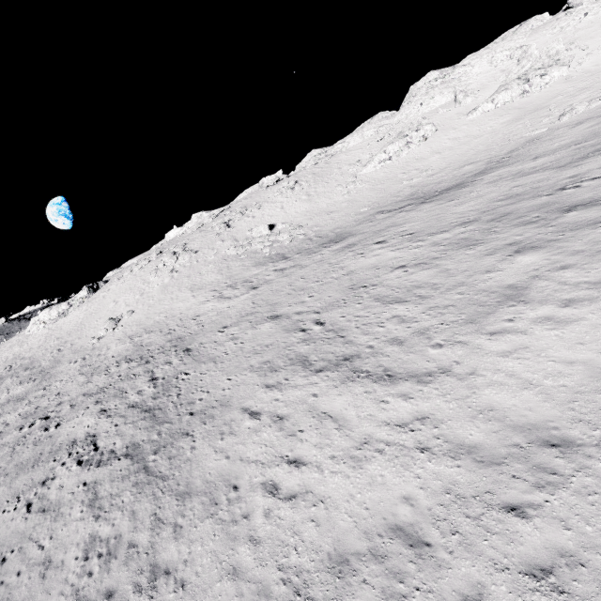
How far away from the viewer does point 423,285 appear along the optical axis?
50.4 feet

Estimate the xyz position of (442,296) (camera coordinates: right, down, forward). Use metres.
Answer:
(6.60, -0.20, 13.95)

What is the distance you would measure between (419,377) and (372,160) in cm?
4161

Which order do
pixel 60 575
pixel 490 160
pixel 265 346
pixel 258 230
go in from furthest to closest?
pixel 258 230
pixel 490 160
pixel 265 346
pixel 60 575

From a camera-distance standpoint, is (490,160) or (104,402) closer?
(104,402)

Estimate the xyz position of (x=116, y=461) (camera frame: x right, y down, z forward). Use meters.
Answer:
(-7.98, 7.00, 13.05)

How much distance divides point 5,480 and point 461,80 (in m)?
72.4

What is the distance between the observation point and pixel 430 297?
46.9ft

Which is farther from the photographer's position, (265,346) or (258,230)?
(258,230)

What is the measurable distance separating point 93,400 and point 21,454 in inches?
162

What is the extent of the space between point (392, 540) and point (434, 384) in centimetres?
486

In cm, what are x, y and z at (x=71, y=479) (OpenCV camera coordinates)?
(-996, 779, 1309)

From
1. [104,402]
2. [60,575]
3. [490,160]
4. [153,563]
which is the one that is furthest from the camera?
[490,160]

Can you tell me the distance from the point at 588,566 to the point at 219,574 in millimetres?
7952

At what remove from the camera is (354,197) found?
1565 inches

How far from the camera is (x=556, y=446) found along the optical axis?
7.17 m

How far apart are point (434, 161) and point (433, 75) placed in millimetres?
29326

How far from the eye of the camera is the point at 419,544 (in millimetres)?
6668

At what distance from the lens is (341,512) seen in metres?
7.92

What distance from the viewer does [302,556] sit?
24.3ft

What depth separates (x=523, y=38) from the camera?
158ft

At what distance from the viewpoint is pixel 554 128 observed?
2988 cm

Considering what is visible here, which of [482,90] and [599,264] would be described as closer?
[599,264]
